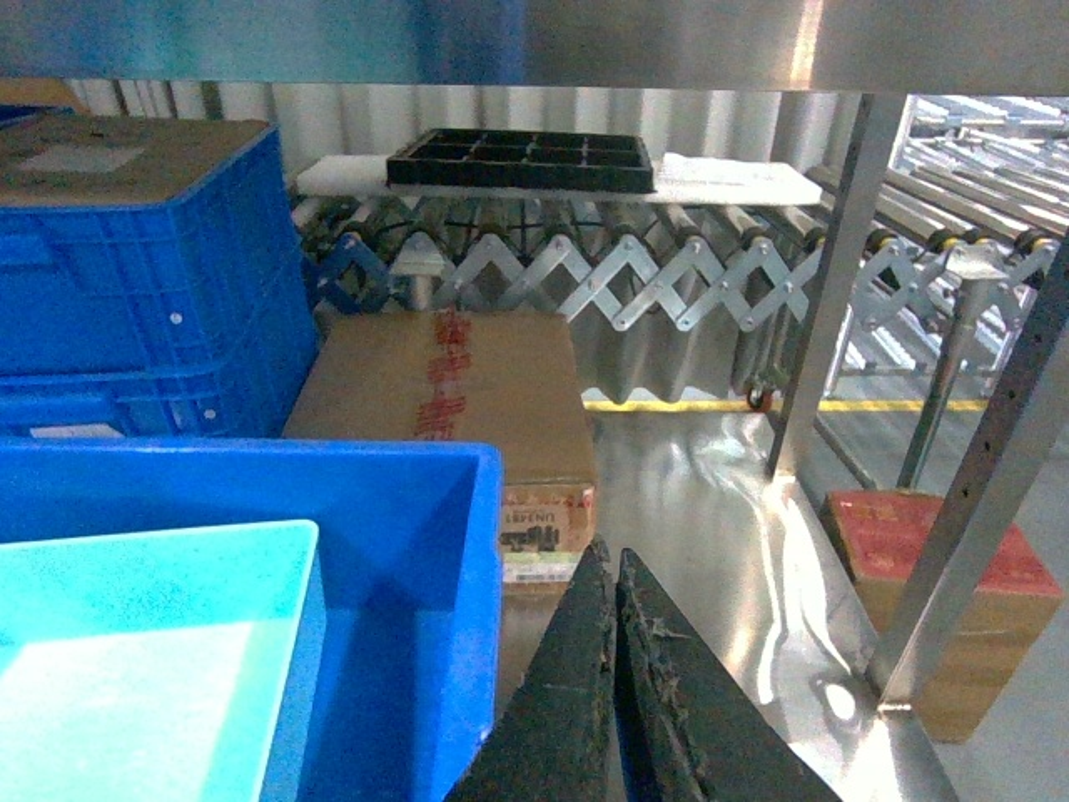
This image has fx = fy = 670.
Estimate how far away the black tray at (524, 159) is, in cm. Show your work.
Physical size ~ 47.4 cm
Endpoints: (396, 155), (648, 164)
Size in pixels = sqrt((648 - 396)**2 + (164 - 155)**2) = 252 px
Distance = focal length * physical size / size in pixels = 670 * 47.4 / 252 = 126.0 cm
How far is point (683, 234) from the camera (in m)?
1.159
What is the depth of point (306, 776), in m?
0.473
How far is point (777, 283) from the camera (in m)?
1.163
